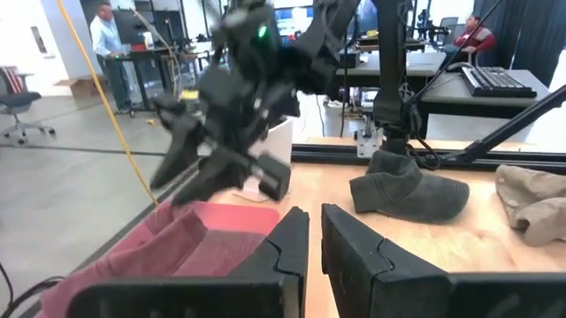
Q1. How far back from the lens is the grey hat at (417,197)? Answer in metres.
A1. It's roughly 0.476 metres from the lens.

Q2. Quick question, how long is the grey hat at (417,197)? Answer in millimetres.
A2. 182 millimetres, roughly.

